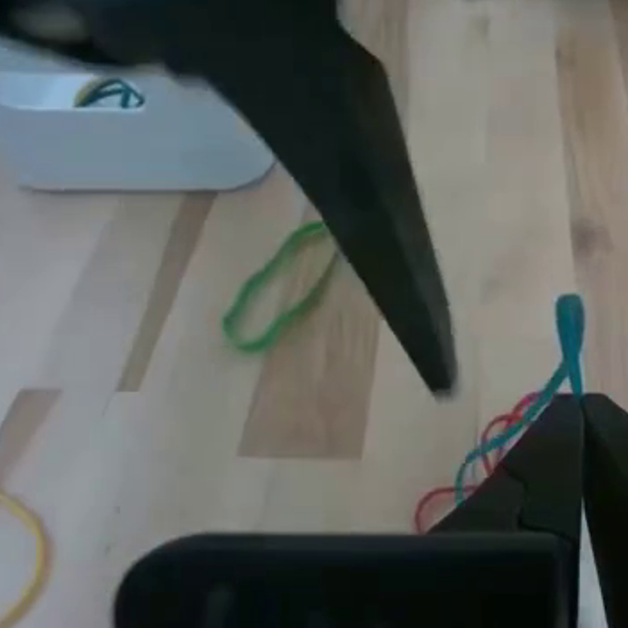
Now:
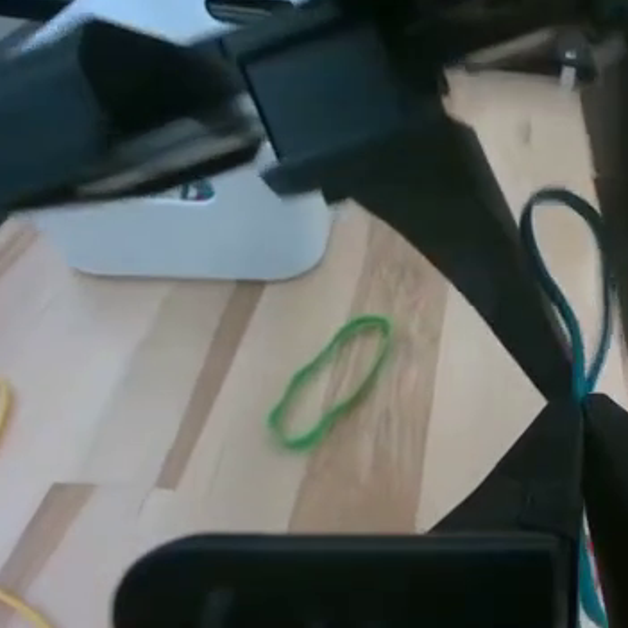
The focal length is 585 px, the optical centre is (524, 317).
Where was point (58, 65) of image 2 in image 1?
moved
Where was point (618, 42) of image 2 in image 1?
moved
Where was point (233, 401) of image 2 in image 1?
[188, 308]
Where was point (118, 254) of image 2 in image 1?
[61, 166]
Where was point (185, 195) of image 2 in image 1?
[124, 103]
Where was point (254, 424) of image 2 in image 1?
[210, 329]
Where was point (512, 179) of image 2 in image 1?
[470, 76]
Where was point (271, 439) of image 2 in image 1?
[225, 342]
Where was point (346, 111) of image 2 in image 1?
moved
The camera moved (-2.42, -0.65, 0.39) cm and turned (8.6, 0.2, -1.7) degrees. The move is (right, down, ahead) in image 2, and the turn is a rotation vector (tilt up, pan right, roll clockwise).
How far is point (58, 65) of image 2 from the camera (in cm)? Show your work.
Same point in image 1: it moved, so can't triangulate
Depth by eye ≈ 8.4 cm
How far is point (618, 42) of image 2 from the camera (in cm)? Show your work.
Same point in image 1: it moved, so can't triangulate
Depth by eye ≈ 9.3 cm
